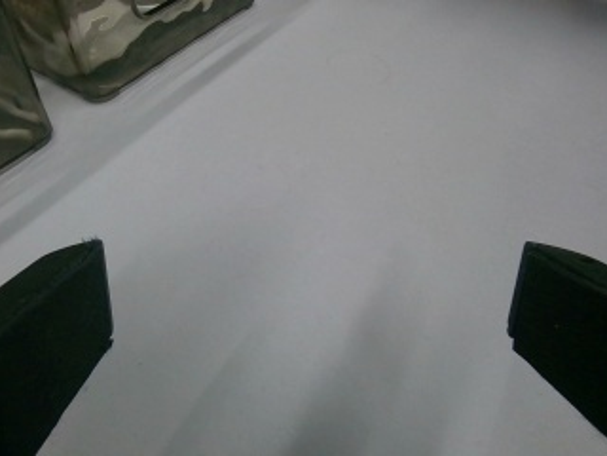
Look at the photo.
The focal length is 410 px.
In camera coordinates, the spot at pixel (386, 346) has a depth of 5.9 in.
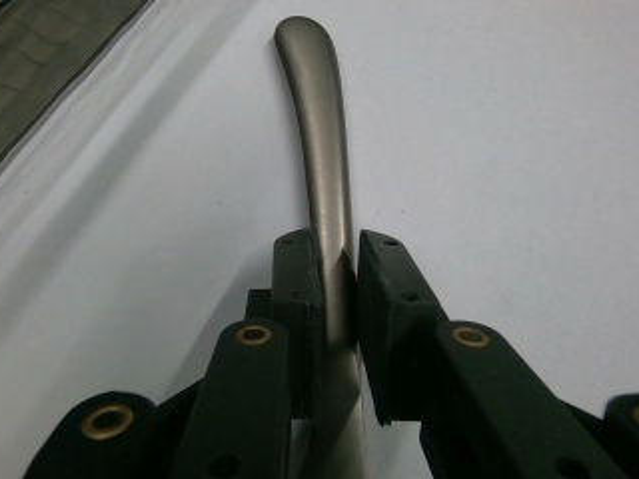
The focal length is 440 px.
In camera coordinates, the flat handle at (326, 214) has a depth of 4.2 in.
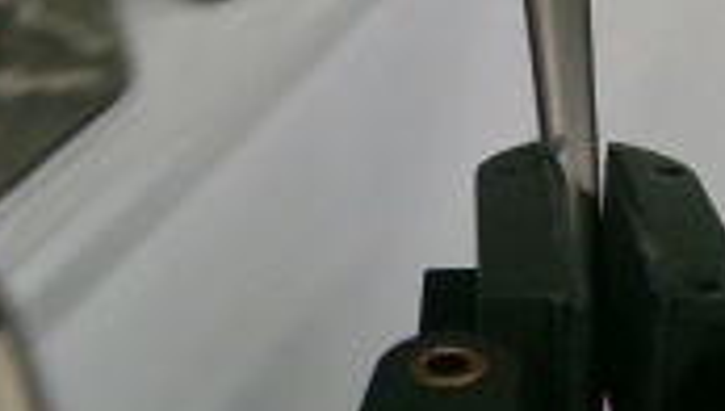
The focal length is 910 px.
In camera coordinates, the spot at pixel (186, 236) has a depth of 8.1 in.
